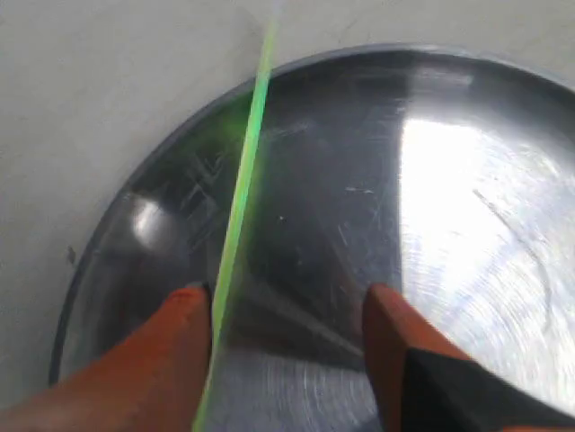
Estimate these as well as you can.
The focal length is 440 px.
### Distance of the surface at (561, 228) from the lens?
Around 0.176m.

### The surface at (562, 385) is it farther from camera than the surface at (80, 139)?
no

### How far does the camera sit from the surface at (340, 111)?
Depth: 0.185m.

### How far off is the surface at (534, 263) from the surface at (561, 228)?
They're about 0.018m apart.

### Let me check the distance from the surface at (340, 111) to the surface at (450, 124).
Just about 0.046m.

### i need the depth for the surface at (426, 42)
Maybe 0.189m.

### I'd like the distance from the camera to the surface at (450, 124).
That's 0.184m.

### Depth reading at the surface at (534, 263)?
0.175m.

